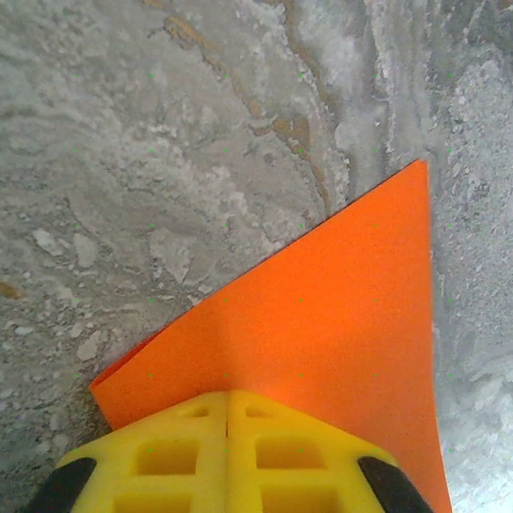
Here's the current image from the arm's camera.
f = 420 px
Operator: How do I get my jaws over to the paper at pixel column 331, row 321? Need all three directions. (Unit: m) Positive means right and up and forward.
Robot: (0.027, 0.012, 0.019)
